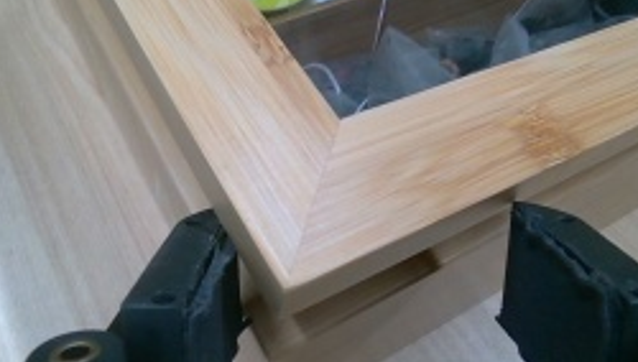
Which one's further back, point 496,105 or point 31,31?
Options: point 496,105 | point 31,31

point 31,31

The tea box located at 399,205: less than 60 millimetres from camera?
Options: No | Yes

No

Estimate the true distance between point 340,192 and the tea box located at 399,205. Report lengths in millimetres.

9 millimetres

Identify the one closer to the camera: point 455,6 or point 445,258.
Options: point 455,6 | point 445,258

point 445,258

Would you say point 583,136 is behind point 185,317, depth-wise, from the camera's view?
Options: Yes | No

Yes

